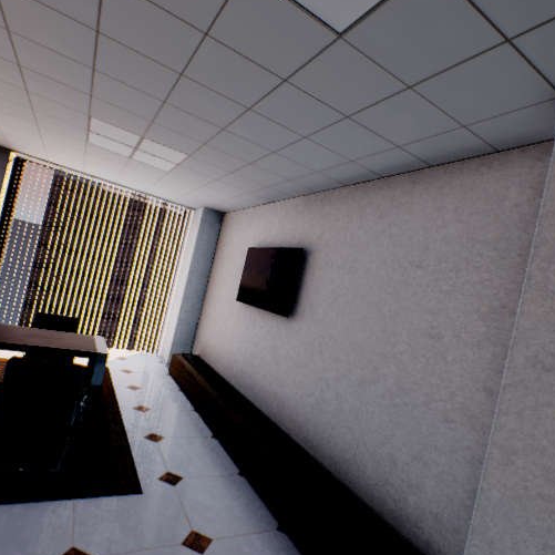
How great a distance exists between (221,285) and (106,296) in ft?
192

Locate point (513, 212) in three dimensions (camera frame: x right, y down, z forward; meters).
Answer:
(1.46, -0.40, 2.24)

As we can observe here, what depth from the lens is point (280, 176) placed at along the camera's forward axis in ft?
12.7

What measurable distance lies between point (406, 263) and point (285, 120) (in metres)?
1.43

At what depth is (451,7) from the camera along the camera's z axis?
143 cm

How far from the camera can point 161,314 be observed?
720cm

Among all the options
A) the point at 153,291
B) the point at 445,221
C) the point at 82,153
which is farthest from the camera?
the point at 153,291

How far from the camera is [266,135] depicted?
2.94m

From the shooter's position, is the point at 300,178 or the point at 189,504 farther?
the point at 300,178

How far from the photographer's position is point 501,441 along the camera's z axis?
1649 mm

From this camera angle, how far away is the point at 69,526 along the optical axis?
220 centimetres

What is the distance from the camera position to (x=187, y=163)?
4153mm

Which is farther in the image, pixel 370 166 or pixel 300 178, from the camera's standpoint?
pixel 300 178

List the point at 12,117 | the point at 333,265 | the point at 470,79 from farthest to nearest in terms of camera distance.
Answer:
the point at 12,117, the point at 333,265, the point at 470,79

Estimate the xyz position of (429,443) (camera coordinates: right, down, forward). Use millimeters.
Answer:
(1002, 1103, 2350)

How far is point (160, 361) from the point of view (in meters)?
6.62

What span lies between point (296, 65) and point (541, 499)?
236cm

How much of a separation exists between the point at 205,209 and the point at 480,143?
4972 millimetres

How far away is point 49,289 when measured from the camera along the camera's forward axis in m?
53.7

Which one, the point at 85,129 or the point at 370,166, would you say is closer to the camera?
the point at 370,166

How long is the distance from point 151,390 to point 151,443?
159 cm

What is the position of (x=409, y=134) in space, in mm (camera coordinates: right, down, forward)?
(883, -961, 2436)

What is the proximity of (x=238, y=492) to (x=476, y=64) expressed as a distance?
11.1 ft
